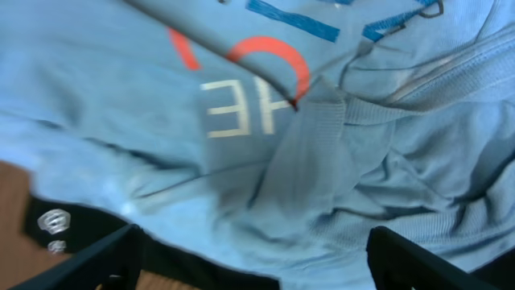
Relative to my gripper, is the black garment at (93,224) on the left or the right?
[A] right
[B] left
B
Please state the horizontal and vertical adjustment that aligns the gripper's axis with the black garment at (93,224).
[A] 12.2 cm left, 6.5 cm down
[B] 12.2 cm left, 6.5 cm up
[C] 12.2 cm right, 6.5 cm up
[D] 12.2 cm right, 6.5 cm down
A
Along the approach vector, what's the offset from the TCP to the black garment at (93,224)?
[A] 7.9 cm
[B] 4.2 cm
A
